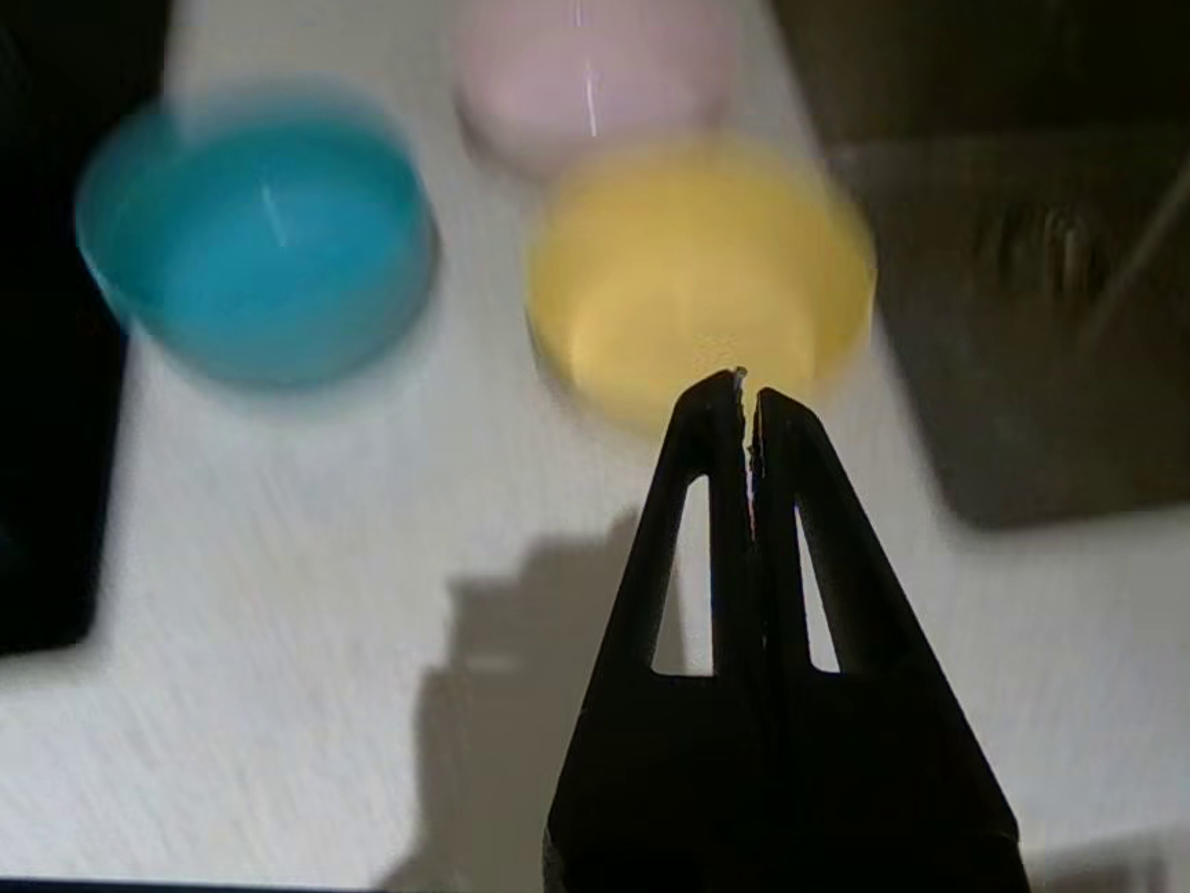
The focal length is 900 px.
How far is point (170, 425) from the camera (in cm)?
33.5
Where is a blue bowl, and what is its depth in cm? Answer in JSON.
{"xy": [258, 250], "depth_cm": 36.7}
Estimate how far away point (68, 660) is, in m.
0.295
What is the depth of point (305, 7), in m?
0.423
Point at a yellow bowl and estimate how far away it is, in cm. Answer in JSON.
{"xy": [697, 270], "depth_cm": 37.2}
